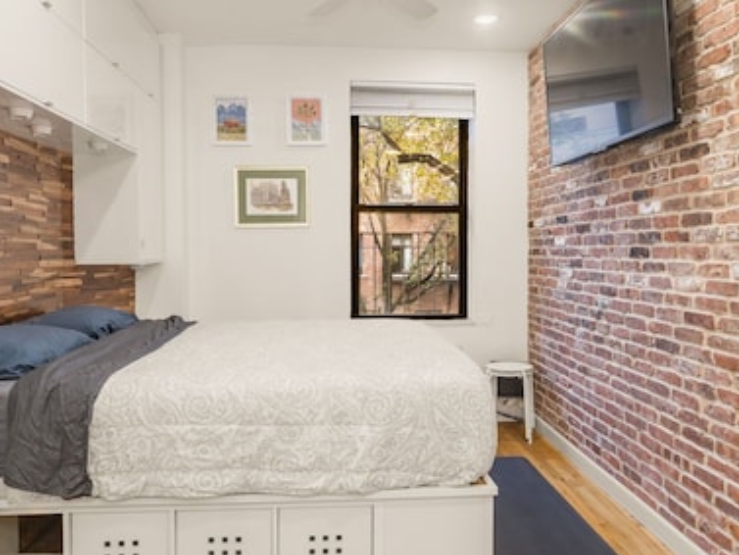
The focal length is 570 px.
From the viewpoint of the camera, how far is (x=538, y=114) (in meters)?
3.97

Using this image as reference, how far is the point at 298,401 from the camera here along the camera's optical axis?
192 cm

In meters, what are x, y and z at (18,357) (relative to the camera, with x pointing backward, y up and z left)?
(-2.08, -0.29, 1.26)

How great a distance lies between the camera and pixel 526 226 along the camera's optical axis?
13.8ft

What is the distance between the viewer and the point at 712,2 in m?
2.12

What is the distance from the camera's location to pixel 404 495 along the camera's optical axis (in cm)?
196

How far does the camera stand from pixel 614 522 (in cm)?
263

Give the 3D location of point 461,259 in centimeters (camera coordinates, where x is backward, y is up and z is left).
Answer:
(-439, 14, -71)

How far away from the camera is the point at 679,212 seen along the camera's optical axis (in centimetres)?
234

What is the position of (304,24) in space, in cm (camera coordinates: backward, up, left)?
(-356, 159, 41)

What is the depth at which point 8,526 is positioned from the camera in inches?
87.2

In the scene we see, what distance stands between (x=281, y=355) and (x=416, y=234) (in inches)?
87.2

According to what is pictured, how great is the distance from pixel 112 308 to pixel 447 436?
2278mm

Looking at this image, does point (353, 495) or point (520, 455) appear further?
point (520, 455)

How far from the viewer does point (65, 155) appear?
3217mm

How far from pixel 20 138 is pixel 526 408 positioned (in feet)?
10.7

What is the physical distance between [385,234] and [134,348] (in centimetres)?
227

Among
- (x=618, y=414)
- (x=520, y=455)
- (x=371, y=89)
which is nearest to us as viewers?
(x=618, y=414)

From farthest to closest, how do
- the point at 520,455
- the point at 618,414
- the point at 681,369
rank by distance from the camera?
the point at 520,455, the point at 618,414, the point at 681,369

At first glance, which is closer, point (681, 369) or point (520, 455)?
point (681, 369)

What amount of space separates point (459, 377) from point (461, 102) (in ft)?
9.01

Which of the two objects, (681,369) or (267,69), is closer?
(681,369)

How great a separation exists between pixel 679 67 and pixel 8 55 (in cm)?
256
